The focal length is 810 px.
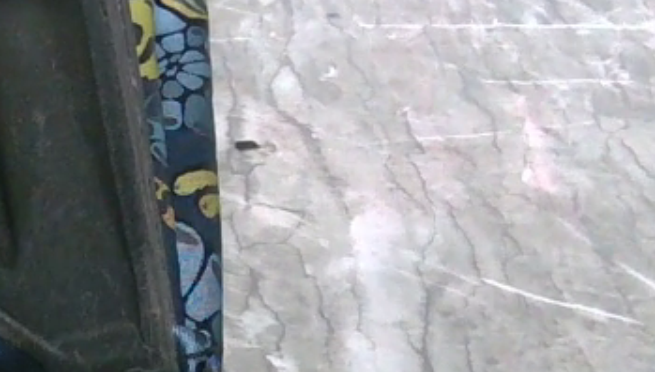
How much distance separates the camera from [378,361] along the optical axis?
16.3 cm

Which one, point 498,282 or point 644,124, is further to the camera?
point 644,124

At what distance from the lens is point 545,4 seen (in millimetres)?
253

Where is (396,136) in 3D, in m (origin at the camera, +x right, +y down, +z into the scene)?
(0.016, -0.011, 0.207)

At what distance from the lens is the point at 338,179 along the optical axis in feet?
0.639

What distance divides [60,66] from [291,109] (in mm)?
93

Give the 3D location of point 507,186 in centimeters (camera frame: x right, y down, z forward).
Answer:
(4.0, 0.1, 20.2)

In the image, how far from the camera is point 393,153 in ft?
0.668

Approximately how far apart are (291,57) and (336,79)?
0.046 feet

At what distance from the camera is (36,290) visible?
120mm

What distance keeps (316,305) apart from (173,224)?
3.4cm

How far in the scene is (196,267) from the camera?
15.9 cm

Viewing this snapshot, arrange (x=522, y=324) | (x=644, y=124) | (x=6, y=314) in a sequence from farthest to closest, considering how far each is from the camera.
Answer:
(x=644, y=124) → (x=522, y=324) → (x=6, y=314)

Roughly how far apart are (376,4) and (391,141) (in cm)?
5.3

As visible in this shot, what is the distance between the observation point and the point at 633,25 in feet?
0.827

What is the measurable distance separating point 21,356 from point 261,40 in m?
0.126

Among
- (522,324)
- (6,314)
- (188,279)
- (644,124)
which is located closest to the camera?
(6,314)

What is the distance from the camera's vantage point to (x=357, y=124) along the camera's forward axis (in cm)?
20.8

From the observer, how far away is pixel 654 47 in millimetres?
246

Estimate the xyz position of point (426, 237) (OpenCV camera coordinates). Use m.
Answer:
(0.021, 0.012, 0.187)

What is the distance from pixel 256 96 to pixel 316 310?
0.213 feet

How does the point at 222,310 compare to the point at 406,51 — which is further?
the point at 406,51

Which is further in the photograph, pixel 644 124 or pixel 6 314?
pixel 644 124
